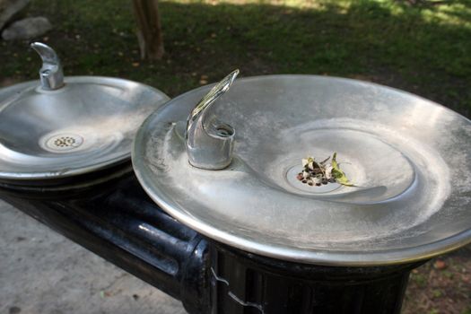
Relative to the camera, the curved metal spout seen at 210,131 sits at a depth of eighty-three centimetres.
The estimated depth of the perforated drain cover seen at 62,143 from the camera is one hundred eleven centimetres.
A string stretched from the curved metal spout seen at 210,131 to the perforated drain cover seen at 62,143 would measure thirty-five centimetres.
The span of the curved metal spout seen at 210,131 from edge to edge is five centimetres.
The true length of the perforated drain cover seen at 62,143, not its pixel size, is six centimetres.
